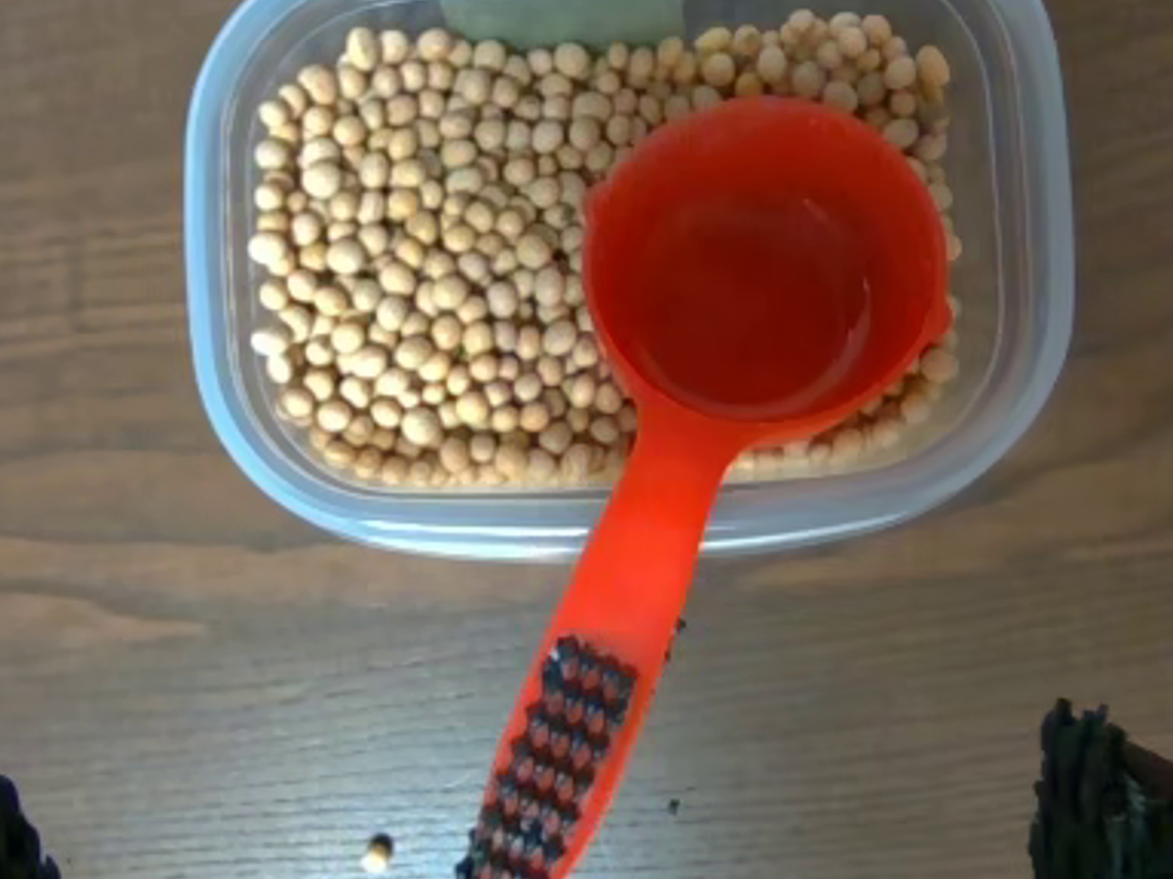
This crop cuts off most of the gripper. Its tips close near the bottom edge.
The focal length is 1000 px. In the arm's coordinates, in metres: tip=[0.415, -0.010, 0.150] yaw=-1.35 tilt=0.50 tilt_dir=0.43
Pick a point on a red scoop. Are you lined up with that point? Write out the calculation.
Red scoop: pixel (761, 264)
Where the gripper would land: (556, 718)
Gap right in the image ≈ 0.037 m
Gap up in the image ≈ 0.084 m
Image right, in the arm's axes = (cos(yaw), sin(yaw)) = (cos(-1.35), sin(-1.35)) = (0.219, -0.976)
Image up, in the arm's axes = (-sin(yaw), cos(yaw)) = (0.976, 0.219)
Move = gap right × image right + gap up × image up = 0.037 × (0.219, -0.976) + 0.084 × (0.976, 0.219) = (0.090, -0.018) m
New position = tip + move = (0.415, -0.010) + (0.090, -0.018) = (0.505, -0.028) m
Distance to move = √(0.090² + (-0.018)²) = 0.092 m
Lined up (within 0.02 m)? 0.092 ≥ 0.02, so no
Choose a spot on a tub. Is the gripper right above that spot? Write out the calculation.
Tub: pixel (1012, 127)
Where the gripper would land: (556, 718)
Gap right in the image ≈ 0.080 m
Gap up in the image ≈ 0.105 m
Image right, in the arm's axes = (cos(yaw), sin(yaw)) = (cos(-1.35), sin(-1.35)) = (0.219, -0.976)
Image up, in the arm's axes = (-sin(yaw), cos(yaw)) = (0.976, 0.219)
Move = gap right × image right + gap up × image up = 0.080 × (0.219, -0.976) + 0.105 × (0.976, 0.219) = (0.120, -0.055) m
New position = tip + move = (0.415, -0.010) + (0.120, -0.055) = (0.535, -0.065) m
Distance to move = √(0.120² + (-0.055)²) = 0.132 m
Lined up (within 0.02 m)? 0.132 ≥ 0.02, so no
